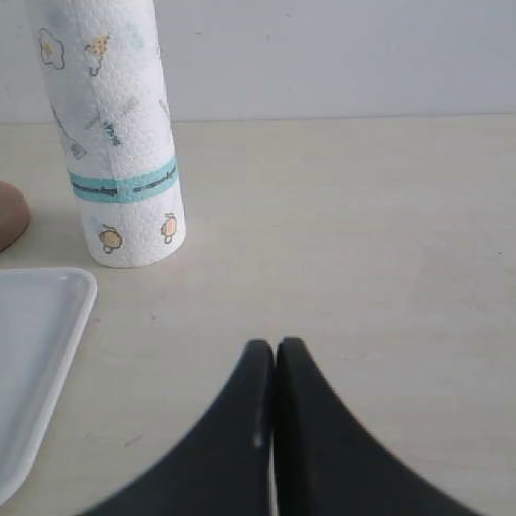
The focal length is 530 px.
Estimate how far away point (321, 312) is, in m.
0.38
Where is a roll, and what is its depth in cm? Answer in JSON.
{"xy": [98, 45], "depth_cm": 33.4}
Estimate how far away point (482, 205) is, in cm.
49.0
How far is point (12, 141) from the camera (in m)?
0.63
